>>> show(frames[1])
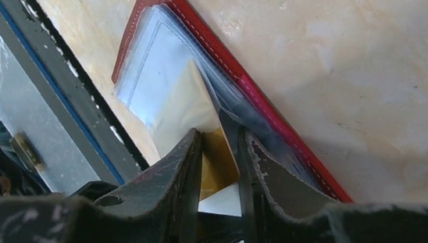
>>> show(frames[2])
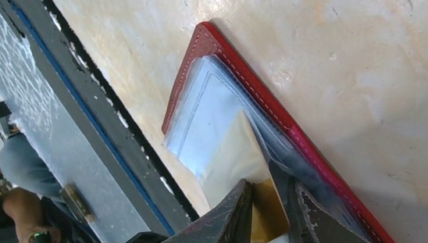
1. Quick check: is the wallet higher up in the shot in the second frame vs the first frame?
no
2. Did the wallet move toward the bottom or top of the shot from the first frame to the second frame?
bottom
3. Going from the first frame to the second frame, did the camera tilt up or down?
up
